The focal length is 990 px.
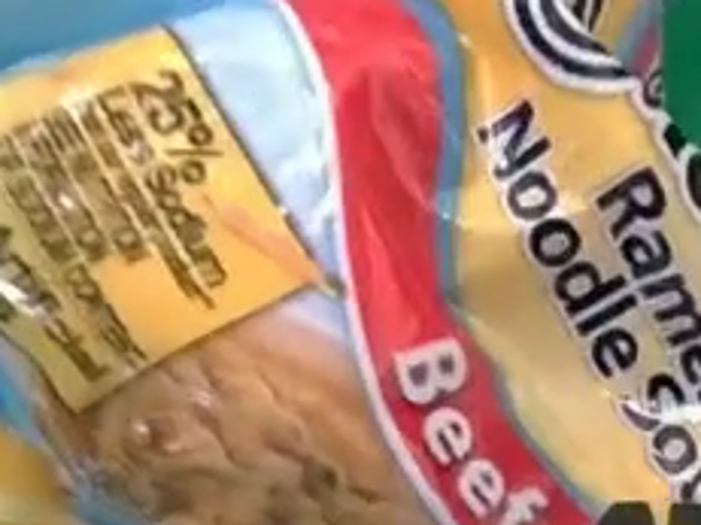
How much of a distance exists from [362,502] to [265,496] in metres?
0.011

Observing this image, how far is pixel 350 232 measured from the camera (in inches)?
4.63

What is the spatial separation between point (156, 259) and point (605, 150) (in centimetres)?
5.5

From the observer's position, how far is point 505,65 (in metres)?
0.124

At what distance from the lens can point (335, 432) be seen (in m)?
0.114

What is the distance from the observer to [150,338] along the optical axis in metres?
0.118

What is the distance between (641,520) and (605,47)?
6.2cm

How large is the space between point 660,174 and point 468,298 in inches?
1.19

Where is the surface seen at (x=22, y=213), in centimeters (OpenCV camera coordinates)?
(-3.5, -0.5, 12.1)

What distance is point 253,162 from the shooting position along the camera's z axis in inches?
4.72

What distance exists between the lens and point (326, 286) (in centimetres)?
11.6

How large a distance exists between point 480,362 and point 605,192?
0.027 m

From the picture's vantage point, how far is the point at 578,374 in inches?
4.59

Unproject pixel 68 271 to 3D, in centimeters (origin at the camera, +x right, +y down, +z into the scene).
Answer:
(-3.0, 0.1, 12.0)

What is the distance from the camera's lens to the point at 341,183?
0.390 ft

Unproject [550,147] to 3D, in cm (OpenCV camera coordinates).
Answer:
(2.5, -1.4, 12.3)

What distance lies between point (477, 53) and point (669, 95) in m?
0.117

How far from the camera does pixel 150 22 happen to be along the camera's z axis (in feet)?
0.418
